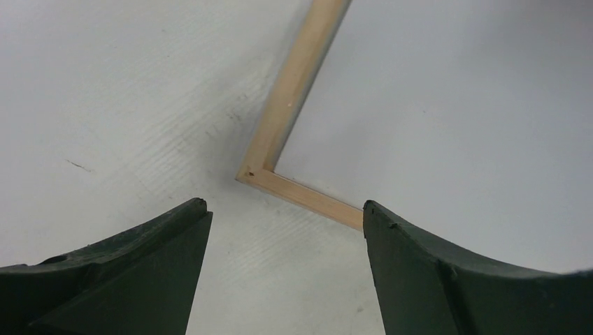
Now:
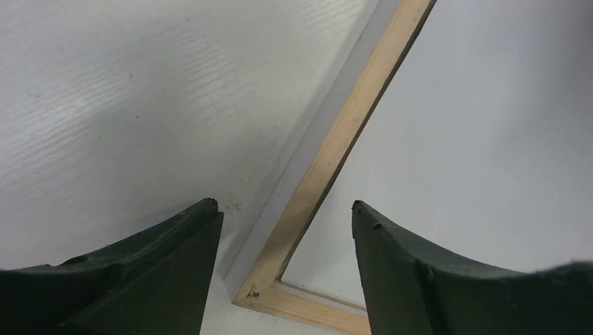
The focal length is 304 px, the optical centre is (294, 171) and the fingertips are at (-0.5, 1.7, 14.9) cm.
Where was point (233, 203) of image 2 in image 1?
[236, 115]
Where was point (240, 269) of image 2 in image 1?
[239, 155]
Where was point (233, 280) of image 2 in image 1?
[235, 163]
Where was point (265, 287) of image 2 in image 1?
[257, 169]
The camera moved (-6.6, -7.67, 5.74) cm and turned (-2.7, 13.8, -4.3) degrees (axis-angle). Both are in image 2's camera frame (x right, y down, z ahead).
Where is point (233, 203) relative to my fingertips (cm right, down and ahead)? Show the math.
Same point in image 1: (236, 115)
Lens distortion: small
With the camera's turn undone = (236, 115) rotated by (2.7, -13.8, 4.3) degrees = (159, 87)
Parallax in y = 87 − 203 = -116 px
Pixels from centre = 87 − 171 = -84 px
Depth = (focal length × move down − pixels from centre × move ahead) ÷ parallax = (304 × (-7.67) − (-84) × 5.74) ÷ (-116) = (-2331.68 − (-482.16)) ÷ (-116) = -1849.52 ÷ (-116) = 15.9 cm
Right of the camera = (x − centre x) × depth ÷ focal length = (233 − 294) × 15.9 ÷ 304 = -3.2 cm
Down from the camera = (y − centre y) × depth ÷ focal length = (203 − 171) × 15.9 ÷ 304 = 1.7 cm
Offset = (right, down, depth) − fingertips = (-3.2, 1.7, 15.9) − (-0.5, 1.7, 14.9) = (-2.7, 0.0, 1.0) cm
Between the fingers? maybe
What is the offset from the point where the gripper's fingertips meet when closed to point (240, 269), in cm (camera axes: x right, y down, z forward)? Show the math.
Same point in image 1: (239, 155)
Lens distortion: small
With the camera's turn undone = (239, 155) rotated by (2.7, -13.8, 4.3) degrees = (160, 131)
Parallax in y = 131 − 269 = -138 px
Pixels from centre = 131 − 171 = -40 px
Depth = (focal length × move down − pixels from centre × move ahead) ÷ parallax = (304 × (-7.67) − (-40) × 5.74) ÷ (-138) = (-2331.68 − (-229.6)) ÷ (-138) = -2102.08 ÷ (-138) = 15.2 cm
Right of the camera = (x − centre x) × depth ÷ focal length = (240 − 294) × 15.2 ÷ 304 = -2.7 cm
Down from the camera = (y − centre y) × depth ÷ focal length = (269 − 171) × 15.2 ÷ 304 = 4.9 cm
Offset = (right, down, depth) − fingertips = (-2.7, 4.9, 15.2) − (-0.5, 1.7, 14.9) = (-2.2, 3.2, 0.3) cm
Between the fingers? no
